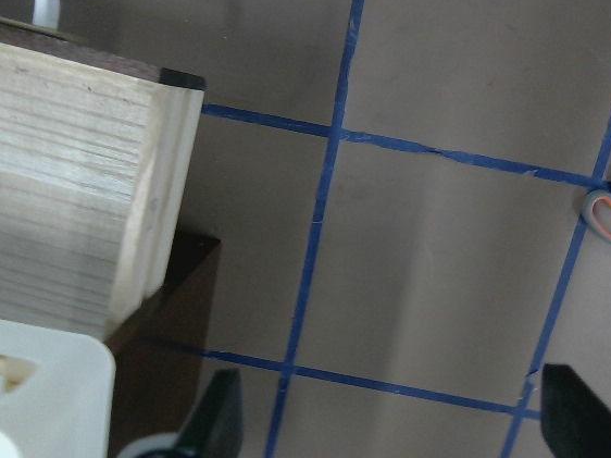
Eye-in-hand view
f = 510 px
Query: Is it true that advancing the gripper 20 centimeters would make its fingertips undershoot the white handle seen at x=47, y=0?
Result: no
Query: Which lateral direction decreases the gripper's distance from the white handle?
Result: left
